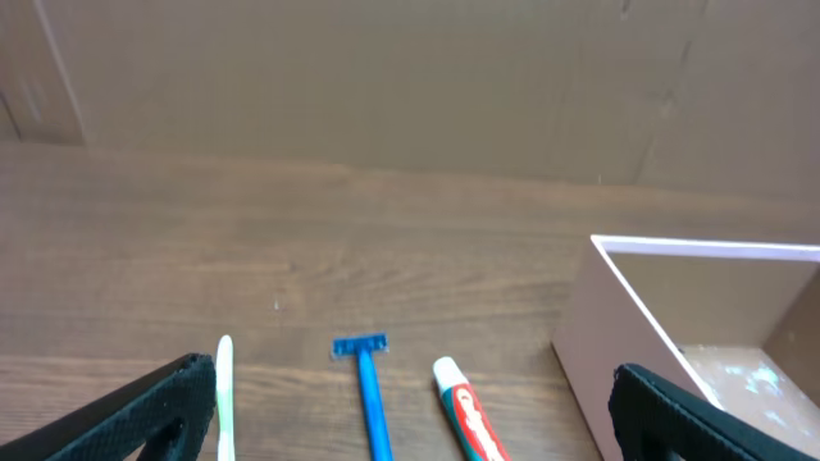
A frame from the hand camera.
### Counting the smooth blue plastic razor at (356, 346) and the toothbrush at (226, 354), how many lie further right in the image than the toothbrush at (226, 354): one or none?
one

### Which side of the toothbrush at (226, 354) do I nudge, right or left, so it ends up closer to the middle of the image?
left

